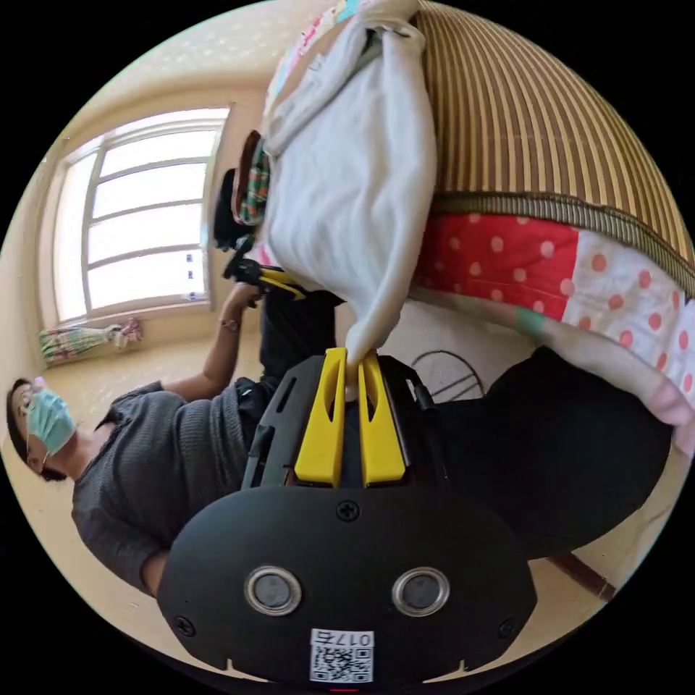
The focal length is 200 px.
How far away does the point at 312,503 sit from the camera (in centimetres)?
4.6

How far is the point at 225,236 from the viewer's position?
646mm

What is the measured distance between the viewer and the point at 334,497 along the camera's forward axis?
0.155 ft

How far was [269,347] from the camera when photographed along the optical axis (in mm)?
421
